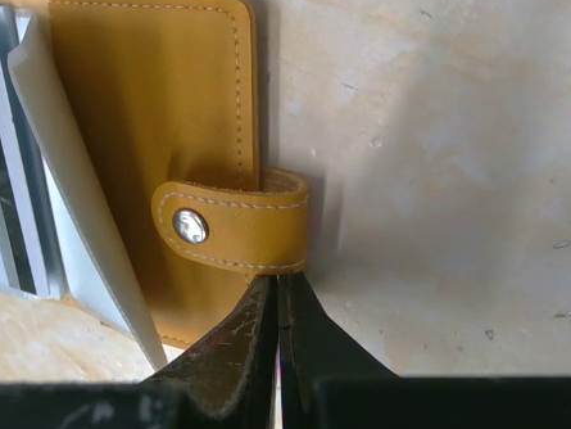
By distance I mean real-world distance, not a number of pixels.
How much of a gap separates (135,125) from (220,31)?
3.8cm

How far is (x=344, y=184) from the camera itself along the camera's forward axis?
0.14m

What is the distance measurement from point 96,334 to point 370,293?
0.351 ft

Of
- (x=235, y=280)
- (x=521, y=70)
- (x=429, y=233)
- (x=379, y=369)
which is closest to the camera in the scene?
(x=379, y=369)

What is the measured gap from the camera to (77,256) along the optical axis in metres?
0.17

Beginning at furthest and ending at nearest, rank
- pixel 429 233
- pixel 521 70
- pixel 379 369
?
1. pixel 429 233
2. pixel 521 70
3. pixel 379 369

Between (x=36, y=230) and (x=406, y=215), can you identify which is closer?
(x=406, y=215)

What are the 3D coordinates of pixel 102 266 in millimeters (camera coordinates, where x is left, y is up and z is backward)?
(51, -14, -156)

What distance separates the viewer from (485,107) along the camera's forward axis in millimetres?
114

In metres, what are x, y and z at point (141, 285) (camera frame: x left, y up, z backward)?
(0.044, -0.022, -0.174)

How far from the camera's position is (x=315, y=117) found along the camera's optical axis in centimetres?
13.1

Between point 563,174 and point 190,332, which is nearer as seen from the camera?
point 563,174

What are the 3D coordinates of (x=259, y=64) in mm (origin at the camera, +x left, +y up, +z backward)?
(6, 36, -131)

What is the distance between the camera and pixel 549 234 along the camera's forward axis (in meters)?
0.12

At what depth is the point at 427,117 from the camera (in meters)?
0.12

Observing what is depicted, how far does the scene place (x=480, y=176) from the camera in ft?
0.40

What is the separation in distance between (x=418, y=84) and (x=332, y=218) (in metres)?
0.04

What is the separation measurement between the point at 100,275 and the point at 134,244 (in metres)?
0.01

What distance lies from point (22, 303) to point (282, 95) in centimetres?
14.0

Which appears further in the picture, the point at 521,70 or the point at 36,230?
the point at 36,230

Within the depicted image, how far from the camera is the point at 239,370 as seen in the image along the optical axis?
0.263 feet

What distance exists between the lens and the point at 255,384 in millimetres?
74
